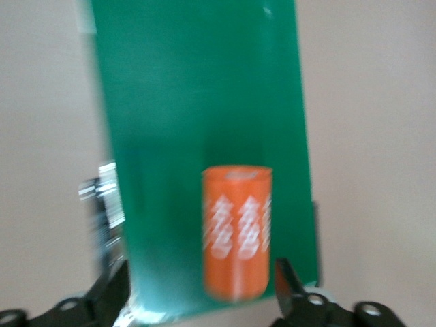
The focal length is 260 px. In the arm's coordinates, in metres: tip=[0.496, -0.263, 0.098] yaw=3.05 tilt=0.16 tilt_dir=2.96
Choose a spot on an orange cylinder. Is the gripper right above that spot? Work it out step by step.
Orange cylinder: pixel (234, 231)
Spot straight below the gripper: (202, 263)
Gap right in the image ≈ 0.019 m
Gap up in the image ≈ 0.025 m
Image right, in the arm's axes = (cos(yaw), sin(yaw)) = (cos(3.05), sin(3.05)) = (-0.996, 0.091)
Image up, in the arm's axes = (-sin(yaw), cos(yaw)) = (-0.091, -0.996)
Move = gap right × image right + gap up × image up = 0.019 × (-0.996, 0.091) + 0.025 × (-0.091, -0.996) = (-0.021, -0.023) m
New position = tip + move = (0.496, -0.263) + (-0.021, -0.023) = (0.475, -0.286) m
Length of the move = √((-0.021)² + (-0.023)²) = 0.031 m
Lined up (within 0.02 m)? 0.031 ≥ 0.02, so no
